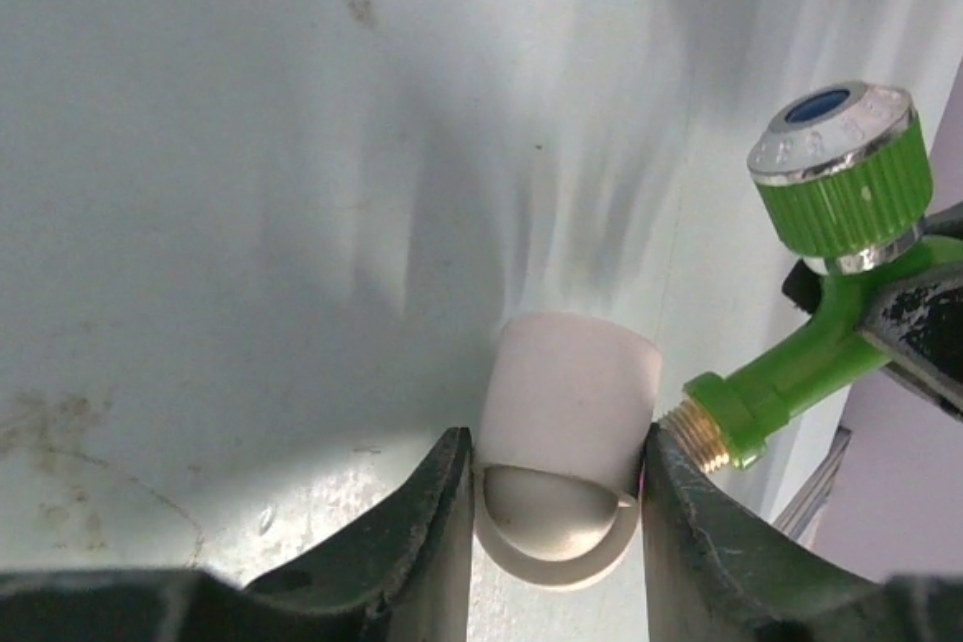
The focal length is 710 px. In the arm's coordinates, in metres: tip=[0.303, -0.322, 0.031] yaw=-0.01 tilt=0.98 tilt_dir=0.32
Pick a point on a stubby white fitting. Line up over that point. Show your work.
Stubby white fitting: at (574, 382)
Spot straight below the gripper: (476, 400)
Gap right in the image ≈ -0.007 m, ignoring height (the point only appears right of the landing spot because of the viewpoint)
Gap up in the image ≈ 0.023 m
Image right, in the arm's axes = (cos(yaw), sin(yaw)) = (cos(-0.01), sin(-0.01)) = (1.000, -0.010)
Image up, in the arm's axes = (-sin(yaw), cos(yaw)) = (0.010, 1.000)
Move = gap right × image right + gap up × image up = -0.007 × (1.000, -0.010) + 0.023 × (0.010, 1.000) = (-0.007, 0.023) m
New position = tip + move = (0.303, -0.322) + (-0.007, 0.023) = (0.296, -0.299) m
Distance to move = √((-0.007)² + 0.023²) = 0.024 m
Lined up already (within 0.02 m)? 0.024 ≥ 0.02, so no
